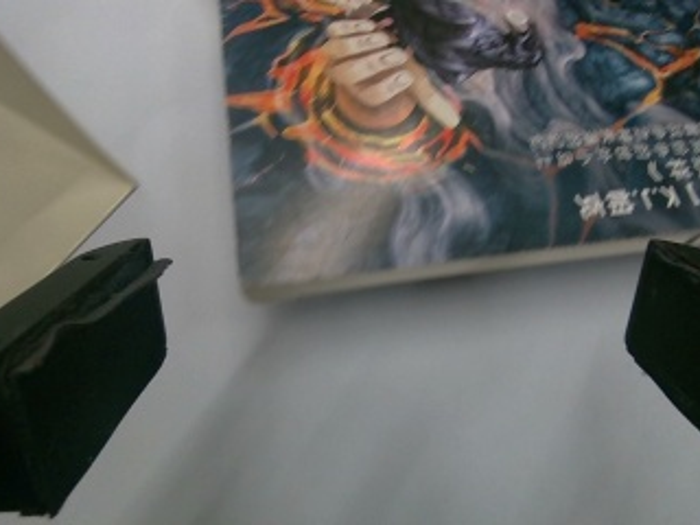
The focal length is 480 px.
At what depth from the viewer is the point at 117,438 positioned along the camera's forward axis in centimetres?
12.6

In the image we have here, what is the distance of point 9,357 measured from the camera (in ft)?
0.181

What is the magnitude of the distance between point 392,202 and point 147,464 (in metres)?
0.094

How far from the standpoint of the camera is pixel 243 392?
0.131 meters

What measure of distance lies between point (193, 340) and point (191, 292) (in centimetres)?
1.5

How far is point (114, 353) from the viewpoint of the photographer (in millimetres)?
71

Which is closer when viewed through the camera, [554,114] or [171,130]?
[554,114]

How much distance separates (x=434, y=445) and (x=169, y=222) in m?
0.105

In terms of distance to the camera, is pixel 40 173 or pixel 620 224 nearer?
pixel 620 224

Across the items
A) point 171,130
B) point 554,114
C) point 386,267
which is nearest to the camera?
point 386,267

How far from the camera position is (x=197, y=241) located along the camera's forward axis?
0.494 ft

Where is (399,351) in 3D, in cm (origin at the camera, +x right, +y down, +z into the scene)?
(1.4, 2.6, 13.7)

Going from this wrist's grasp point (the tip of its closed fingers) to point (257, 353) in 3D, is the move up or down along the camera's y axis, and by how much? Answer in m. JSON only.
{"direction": "down", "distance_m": 0.024}

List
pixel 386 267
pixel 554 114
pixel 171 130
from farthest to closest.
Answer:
pixel 171 130
pixel 554 114
pixel 386 267

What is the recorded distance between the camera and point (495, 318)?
0.142 meters

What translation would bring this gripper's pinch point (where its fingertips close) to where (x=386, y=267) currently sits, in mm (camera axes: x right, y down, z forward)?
(-4, 0, 11)

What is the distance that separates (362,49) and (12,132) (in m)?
0.123

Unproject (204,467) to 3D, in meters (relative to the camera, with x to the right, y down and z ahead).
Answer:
(-0.037, 0.053, 0.123)

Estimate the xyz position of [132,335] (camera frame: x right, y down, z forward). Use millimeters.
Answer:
(-34, 12, 75)

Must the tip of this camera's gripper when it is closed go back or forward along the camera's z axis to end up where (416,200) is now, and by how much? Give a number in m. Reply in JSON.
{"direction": "forward", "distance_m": 0.019}

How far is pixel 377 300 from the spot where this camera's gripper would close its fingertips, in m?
0.034

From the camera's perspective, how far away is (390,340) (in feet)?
0.455

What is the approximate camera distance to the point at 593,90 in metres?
0.150

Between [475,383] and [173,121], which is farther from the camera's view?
[173,121]

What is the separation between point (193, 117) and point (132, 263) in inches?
4.23

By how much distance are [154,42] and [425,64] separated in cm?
10.9

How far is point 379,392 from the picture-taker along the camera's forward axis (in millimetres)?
132
